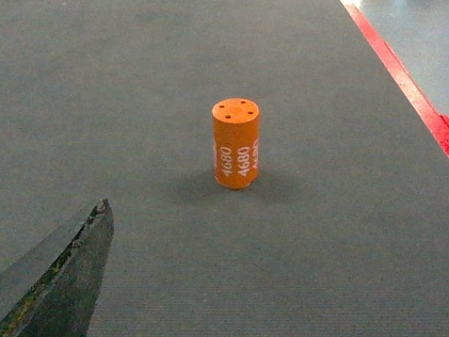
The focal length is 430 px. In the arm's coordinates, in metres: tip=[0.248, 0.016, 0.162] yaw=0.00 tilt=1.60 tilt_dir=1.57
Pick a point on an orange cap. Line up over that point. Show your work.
Orange cap: pixel (234, 115)
Where the gripper would land: below the picture
Gap right in the picture ≈ -0.021 m
Gap up in the picture ≈ 0.270 m
Picture right, in the arm's axes = (cos(yaw), sin(yaw)) = (cos(0.00), sin(0.00)) = (1.000, 0.000)
Picture up, in the arm's axes = (-sin(yaw), cos(yaw)) = (0.000, 1.000)
Move = gap right · picture right + gap up · picture up = -0.021 · (1.000, 0.000) + 0.270 · (0.000, 1.000) = (-0.021, 0.270) m
Goal = tip + move = (0.248, 0.016) + (-0.021, 0.270) = (0.227, 0.286) m
Length of the move = √((-0.021)² + 0.270²) = 0.271 m
Lined up already (within 0.02 m)? 0.271 ≥ 0.02, so no
